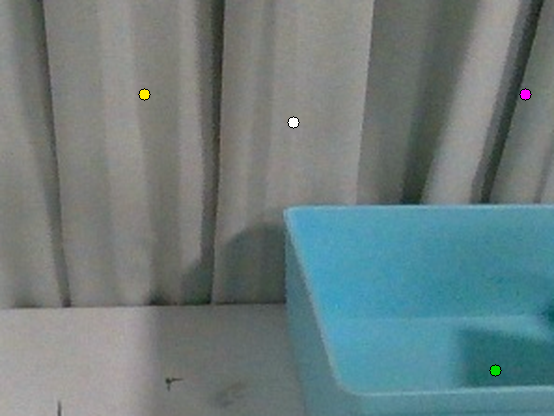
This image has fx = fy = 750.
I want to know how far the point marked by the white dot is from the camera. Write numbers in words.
Fifty-six centimetres.
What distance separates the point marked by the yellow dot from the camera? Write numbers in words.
Fifty-four centimetres.
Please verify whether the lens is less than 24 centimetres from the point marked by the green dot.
No.
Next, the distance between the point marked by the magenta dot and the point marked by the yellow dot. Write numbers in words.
Twenty-nine centimetres.
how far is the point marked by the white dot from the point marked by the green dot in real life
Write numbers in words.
Twenty-four centimetres.
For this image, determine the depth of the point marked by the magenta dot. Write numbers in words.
Fifty-nine centimetres.
